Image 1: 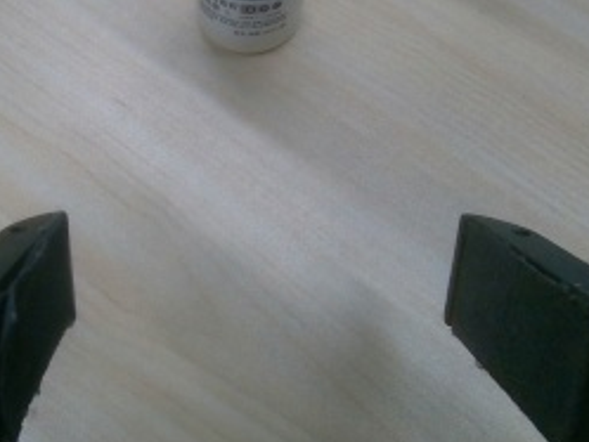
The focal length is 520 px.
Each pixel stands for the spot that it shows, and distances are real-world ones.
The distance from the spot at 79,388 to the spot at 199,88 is 84 mm.
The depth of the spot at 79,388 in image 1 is 115 mm.
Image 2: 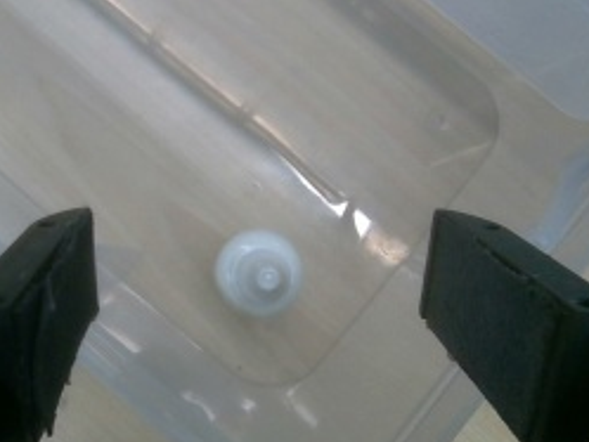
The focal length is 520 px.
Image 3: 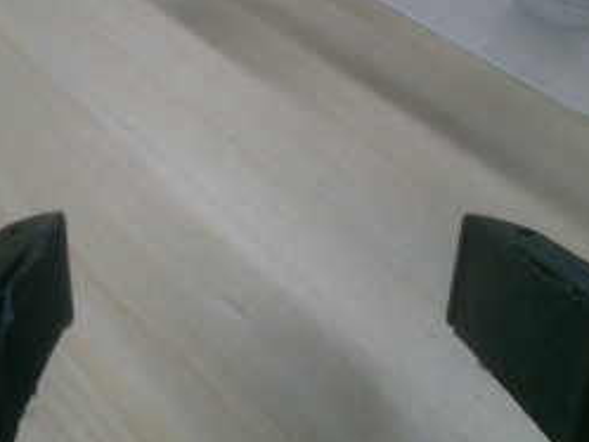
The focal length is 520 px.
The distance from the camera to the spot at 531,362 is 84 mm.
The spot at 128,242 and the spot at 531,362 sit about 108 mm from each other.
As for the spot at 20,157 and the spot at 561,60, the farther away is the spot at 561,60.
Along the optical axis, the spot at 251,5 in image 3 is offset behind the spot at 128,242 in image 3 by 44 mm.
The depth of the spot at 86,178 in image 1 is 130 mm.
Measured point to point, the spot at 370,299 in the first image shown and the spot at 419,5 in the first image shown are 89 mm apart.
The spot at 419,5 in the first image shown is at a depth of 158 mm.
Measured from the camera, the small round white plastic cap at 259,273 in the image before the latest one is 232 mm away.
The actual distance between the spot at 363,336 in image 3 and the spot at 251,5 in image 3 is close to 128 mm.
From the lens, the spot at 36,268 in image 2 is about 72 mm away.
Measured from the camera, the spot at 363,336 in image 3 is 145 mm away.
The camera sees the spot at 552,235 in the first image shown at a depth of 142 mm.
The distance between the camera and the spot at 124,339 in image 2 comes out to 221 mm.
